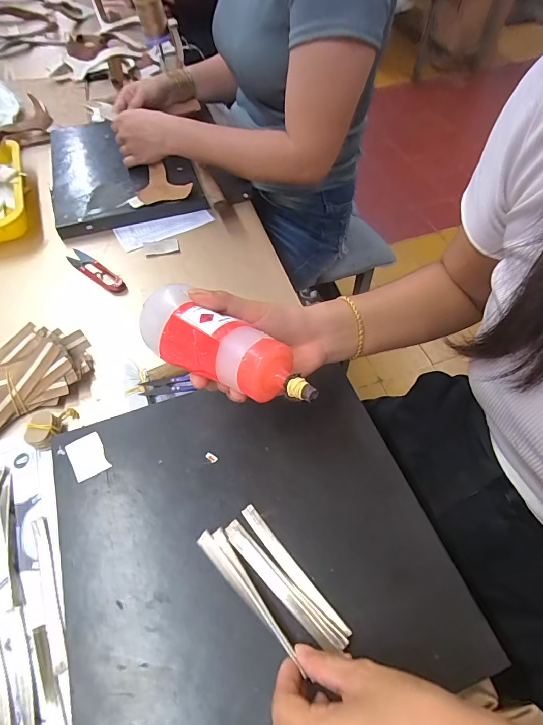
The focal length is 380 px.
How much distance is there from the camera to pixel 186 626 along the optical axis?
29.3cm

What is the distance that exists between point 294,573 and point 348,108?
0.532 m

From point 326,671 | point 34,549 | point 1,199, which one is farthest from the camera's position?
point 1,199

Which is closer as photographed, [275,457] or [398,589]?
[398,589]

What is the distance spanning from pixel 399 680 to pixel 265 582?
0.378ft

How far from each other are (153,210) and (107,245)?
0.087m

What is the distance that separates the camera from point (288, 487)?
0.349 m

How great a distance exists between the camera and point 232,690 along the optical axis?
27.2cm

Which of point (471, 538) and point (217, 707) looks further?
point (471, 538)

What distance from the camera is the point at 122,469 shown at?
1.186ft

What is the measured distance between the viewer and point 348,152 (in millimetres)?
658

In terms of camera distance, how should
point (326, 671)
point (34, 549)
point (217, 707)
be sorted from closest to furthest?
point (326, 671)
point (217, 707)
point (34, 549)

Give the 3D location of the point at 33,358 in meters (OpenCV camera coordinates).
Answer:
(-0.265, -0.004, 0.428)

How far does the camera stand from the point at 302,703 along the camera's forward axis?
22.3cm

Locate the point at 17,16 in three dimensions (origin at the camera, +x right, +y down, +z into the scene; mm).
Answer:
(-731, -995, 1103)

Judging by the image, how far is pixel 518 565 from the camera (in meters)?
0.336

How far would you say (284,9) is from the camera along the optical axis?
0.468 m

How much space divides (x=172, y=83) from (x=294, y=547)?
75.9 cm

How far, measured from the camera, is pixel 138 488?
1.153ft

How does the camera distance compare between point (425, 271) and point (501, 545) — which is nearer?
point (501, 545)

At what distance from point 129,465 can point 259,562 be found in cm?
15.1

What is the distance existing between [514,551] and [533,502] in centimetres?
4.7

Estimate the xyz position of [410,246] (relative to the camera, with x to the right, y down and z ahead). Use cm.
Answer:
(59.3, -49.8, 164.0)
